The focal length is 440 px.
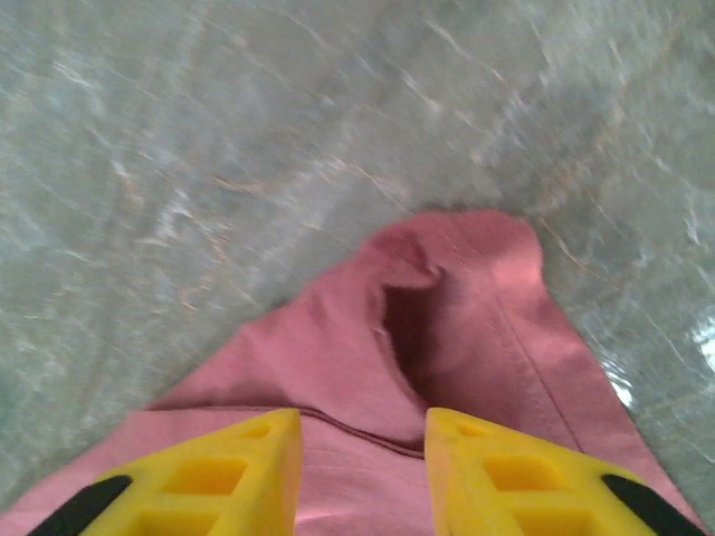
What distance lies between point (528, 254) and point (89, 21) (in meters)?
0.17

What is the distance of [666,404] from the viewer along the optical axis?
122mm

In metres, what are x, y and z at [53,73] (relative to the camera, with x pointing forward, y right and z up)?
(0.173, -0.124, 0.076)

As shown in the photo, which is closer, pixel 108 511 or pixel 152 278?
pixel 108 511

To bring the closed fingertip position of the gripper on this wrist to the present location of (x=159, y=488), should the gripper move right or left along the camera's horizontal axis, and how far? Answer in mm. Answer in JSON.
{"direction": "left", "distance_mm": 29}

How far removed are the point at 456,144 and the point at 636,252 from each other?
5.6 centimetres

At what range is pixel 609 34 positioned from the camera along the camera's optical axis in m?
0.10

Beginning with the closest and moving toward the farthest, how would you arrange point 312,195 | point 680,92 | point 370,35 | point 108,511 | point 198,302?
point 108,511 < point 680,92 < point 370,35 < point 312,195 < point 198,302

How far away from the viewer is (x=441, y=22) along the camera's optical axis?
117 mm

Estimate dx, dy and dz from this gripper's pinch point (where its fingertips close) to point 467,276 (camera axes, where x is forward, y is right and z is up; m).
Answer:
(0.023, 0.028, 0.032)

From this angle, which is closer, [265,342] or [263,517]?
[263,517]

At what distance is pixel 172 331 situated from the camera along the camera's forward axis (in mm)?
188

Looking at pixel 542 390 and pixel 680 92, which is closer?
pixel 680 92

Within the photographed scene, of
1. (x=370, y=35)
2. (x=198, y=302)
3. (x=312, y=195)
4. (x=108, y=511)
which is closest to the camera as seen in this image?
(x=108, y=511)

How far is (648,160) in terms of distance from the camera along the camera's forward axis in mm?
108

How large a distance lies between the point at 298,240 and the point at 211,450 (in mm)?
89

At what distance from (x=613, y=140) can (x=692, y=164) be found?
19mm

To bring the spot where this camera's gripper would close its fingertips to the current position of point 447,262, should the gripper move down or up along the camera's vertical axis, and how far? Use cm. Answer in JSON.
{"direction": "up", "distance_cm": 3.6}

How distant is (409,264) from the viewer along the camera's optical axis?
0.12 metres

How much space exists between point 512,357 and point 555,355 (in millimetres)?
12

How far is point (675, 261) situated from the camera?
0.11 m

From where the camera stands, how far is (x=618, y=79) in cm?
10.6

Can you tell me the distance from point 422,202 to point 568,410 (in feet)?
0.25

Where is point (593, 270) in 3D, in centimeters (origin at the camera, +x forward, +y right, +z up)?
(12.0, 6.4, -0.2)

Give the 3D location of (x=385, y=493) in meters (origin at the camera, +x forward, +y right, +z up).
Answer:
(0.152, 0.008, -0.080)

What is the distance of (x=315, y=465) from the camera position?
0.16m

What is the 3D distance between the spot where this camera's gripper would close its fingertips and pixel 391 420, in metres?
0.05
